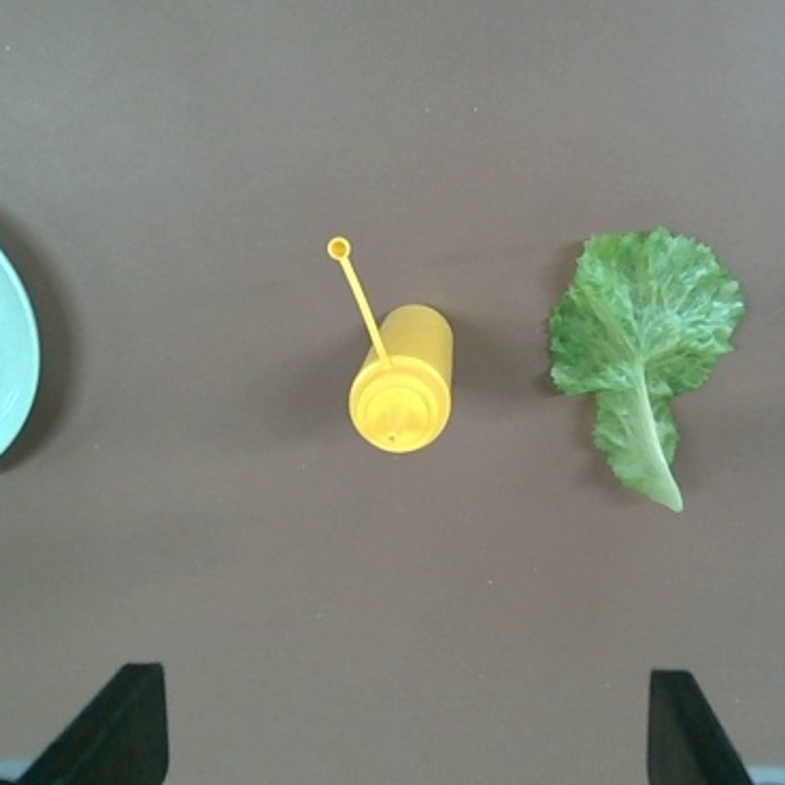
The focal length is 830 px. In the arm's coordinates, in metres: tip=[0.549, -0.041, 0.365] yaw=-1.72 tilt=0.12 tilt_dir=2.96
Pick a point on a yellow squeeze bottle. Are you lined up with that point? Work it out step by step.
Yellow squeeze bottle: pixel (401, 390)
Where the gripper would land: (441, 405)
Error right in the image ≈ -0.018 m
Error up in the image ≈ 0.008 m
Image right, in the arm's axes = (cos(yaw), sin(yaw)) = (cos(-1.72), sin(-1.72)) = (-0.149, -0.989)
Image up, in the arm's axes = (-sin(yaw), cos(yaw)) = (0.989, -0.149)
Move = error right × image right + error up × image up = -0.018 × (-0.149, -0.989) + 0.008 × (0.989, -0.149) = (0.011, 0.017) m
New position = tip + move = (0.549, -0.041) + (0.011, 0.017) = (0.560, -0.024) m
Distance to move = √(0.011² + 0.017²) = 0.02025 m
Lined up (within 0.02 m)? 0.02025 ≥ 0.02, so no
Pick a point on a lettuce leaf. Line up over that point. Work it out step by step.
Lettuce leaf: pixel (645, 320)
Where the gripper would land: (441, 405)
Error right in the image ≈ 0.120 m
Error up in the image ≈ 0.017 m
Image right, in the arm's axes = (cos(yaw), sin(yaw)) = (cos(-1.72), sin(-1.72)) = (-0.149, -0.989)
Image up, in the arm's axes = (-sin(yaw), cos(yaw)) = (0.989, -0.149)
Move = error right × image right + error up × image up = 0.120 × (-0.149, -0.989) + 0.017 × (0.989, -0.149) = (-0.001, -0.121) m
New position = tip + move = (0.549, -0.041) + (-0.001, -0.121) = (0.548, -0.162) m
Distance to move = √((-0.001)² + (-0.121)²) = 0.121 m
Lined up before the move (within 0.02 m)? 0.121 ≥ 0.02, so no
